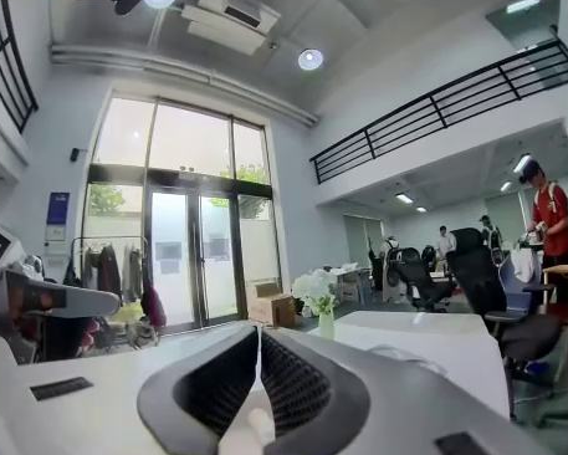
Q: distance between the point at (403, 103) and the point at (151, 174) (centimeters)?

498.4

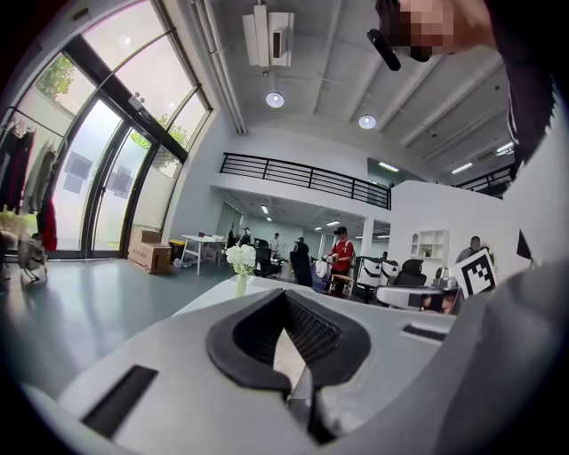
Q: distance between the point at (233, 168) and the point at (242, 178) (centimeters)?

62.6

